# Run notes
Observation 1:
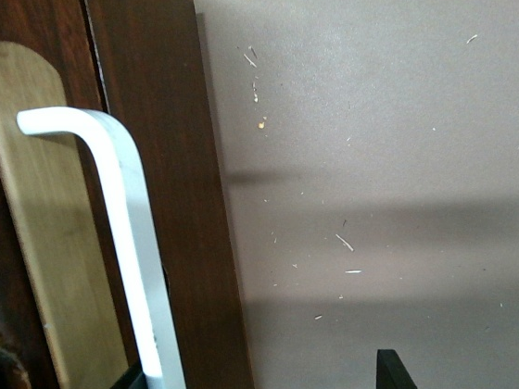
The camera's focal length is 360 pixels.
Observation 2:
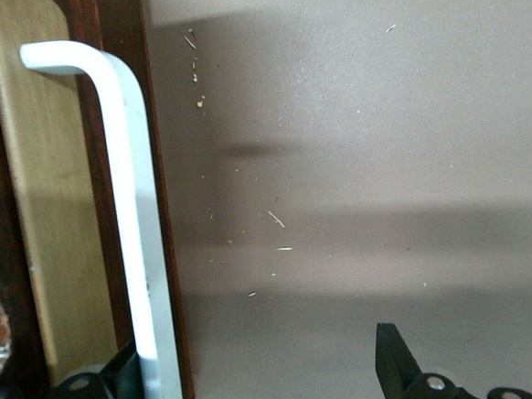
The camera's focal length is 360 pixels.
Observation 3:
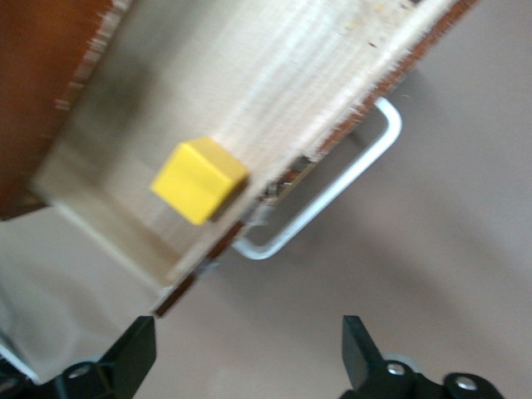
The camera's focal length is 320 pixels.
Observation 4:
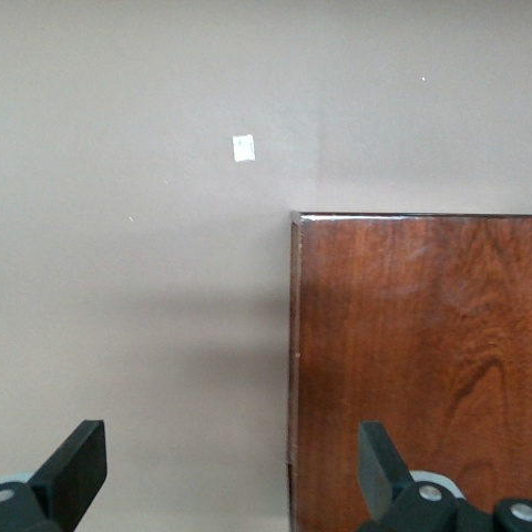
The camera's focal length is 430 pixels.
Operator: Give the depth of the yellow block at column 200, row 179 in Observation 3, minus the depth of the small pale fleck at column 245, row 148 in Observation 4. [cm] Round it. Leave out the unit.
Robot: -28
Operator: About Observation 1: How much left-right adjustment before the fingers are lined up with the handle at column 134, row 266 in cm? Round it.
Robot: 4 left
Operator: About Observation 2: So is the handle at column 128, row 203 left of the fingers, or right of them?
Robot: left
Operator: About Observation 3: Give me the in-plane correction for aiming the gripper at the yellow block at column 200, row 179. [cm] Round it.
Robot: 4 left / 7 up
